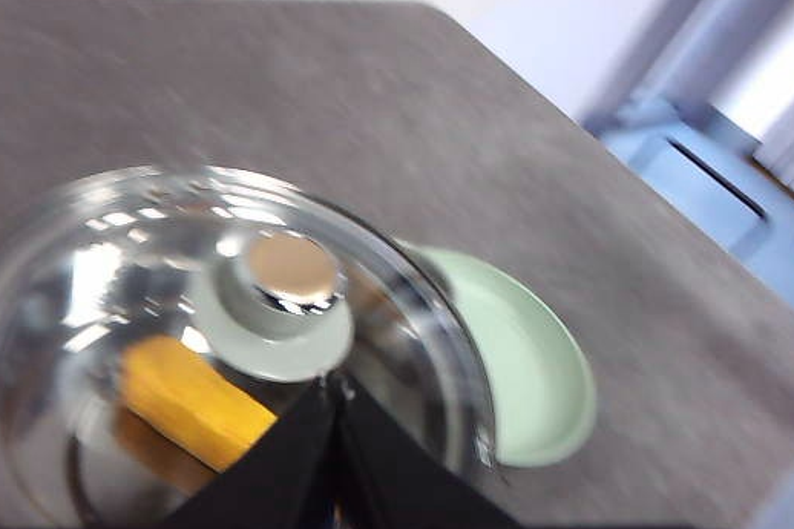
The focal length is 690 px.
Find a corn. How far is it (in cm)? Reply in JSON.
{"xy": [193, 399], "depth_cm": 30.6}
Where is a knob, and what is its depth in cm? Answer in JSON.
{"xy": [281, 287], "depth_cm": 26.0}
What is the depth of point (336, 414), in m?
0.112
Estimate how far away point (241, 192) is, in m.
0.386
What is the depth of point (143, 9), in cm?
76.2
